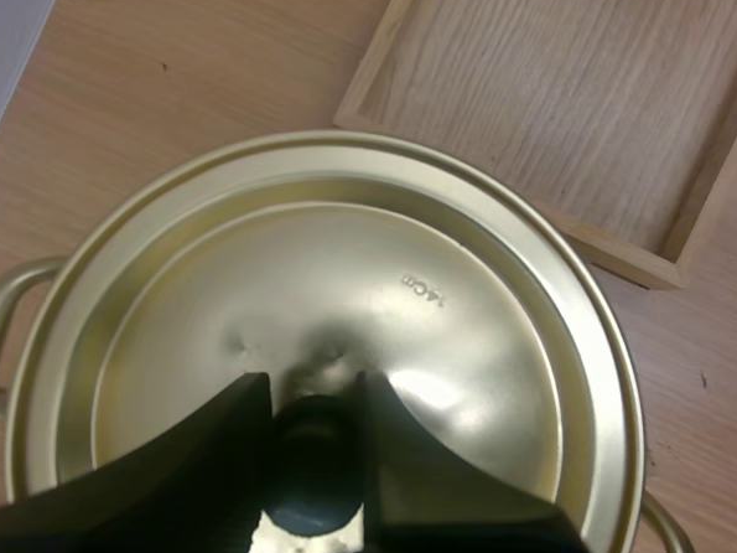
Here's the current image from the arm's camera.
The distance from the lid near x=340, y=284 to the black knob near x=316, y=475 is 0.052m.
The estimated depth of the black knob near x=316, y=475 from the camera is 0.116m.
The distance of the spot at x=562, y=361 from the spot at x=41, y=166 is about 0.238m.
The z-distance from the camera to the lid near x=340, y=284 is 0.140m.
